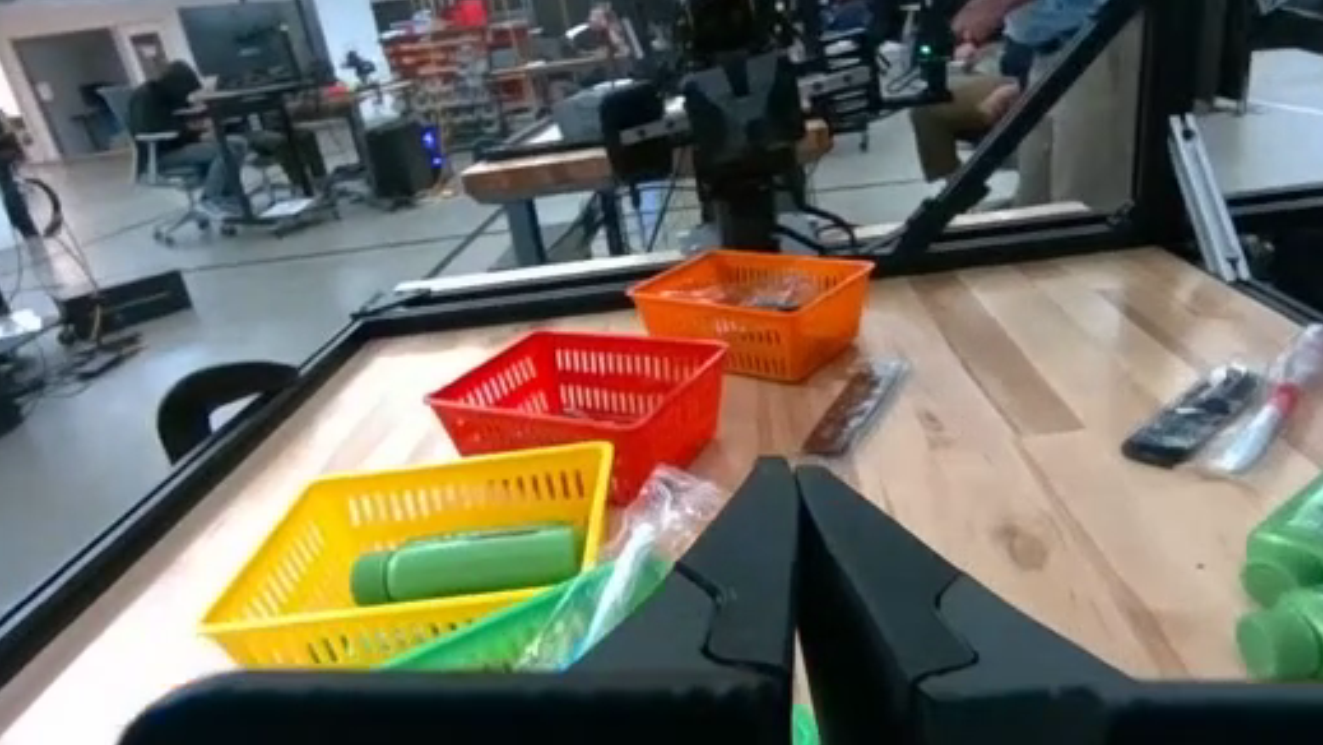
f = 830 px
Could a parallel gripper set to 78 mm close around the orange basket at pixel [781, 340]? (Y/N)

N.

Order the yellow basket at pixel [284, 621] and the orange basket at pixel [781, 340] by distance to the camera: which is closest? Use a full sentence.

Comparing the yellow basket at pixel [284, 621] and the orange basket at pixel [781, 340], the smaller distance from the camera belongs to the yellow basket.

